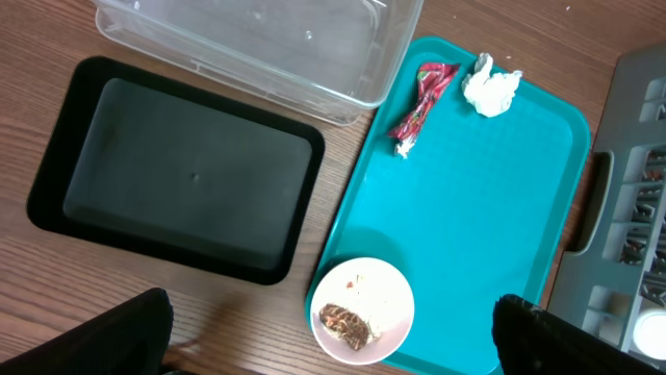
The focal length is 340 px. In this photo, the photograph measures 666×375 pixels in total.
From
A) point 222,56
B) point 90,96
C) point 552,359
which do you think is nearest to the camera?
point 552,359

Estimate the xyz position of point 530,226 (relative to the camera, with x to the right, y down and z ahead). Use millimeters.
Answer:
(276, 53, 471)

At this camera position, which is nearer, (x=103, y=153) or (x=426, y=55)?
(x=103, y=153)

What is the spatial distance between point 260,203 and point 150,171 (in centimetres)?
12.9

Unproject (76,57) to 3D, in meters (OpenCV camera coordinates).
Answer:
(-0.286, -0.145, 0.372)

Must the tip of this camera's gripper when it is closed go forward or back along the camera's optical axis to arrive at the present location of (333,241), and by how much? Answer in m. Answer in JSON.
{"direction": "forward", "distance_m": 0.320}

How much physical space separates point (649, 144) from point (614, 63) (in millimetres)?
158

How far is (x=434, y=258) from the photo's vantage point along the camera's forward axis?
0.445 m

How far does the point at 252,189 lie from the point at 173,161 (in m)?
0.095

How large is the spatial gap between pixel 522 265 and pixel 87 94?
1.897ft

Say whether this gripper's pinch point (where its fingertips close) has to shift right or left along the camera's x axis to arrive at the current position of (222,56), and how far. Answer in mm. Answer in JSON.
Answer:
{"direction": "left", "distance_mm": 107}

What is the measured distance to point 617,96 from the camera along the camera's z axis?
1.602 feet

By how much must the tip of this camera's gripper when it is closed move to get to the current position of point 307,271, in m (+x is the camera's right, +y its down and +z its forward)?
(-0.031, 0.068, 0.320)

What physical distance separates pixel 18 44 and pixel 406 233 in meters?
0.491

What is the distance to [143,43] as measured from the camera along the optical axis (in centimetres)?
37.7

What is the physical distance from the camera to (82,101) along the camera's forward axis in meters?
0.356

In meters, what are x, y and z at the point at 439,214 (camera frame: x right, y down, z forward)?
(0.140, 0.034, 0.447)

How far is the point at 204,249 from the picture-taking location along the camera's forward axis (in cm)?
39.3

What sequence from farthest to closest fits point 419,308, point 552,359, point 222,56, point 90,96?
1. point 419,308
2. point 90,96
3. point 222,56
4. point 552,359

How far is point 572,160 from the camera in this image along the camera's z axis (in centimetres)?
47.9

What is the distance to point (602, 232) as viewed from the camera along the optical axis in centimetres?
44.2

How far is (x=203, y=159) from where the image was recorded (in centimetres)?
39.4

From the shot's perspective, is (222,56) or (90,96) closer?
(222,56)

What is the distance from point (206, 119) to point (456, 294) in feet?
1.270

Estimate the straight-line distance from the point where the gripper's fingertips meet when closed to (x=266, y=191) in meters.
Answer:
0.323

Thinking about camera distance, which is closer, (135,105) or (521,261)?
(135,105)

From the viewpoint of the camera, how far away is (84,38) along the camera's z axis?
374 millimetres
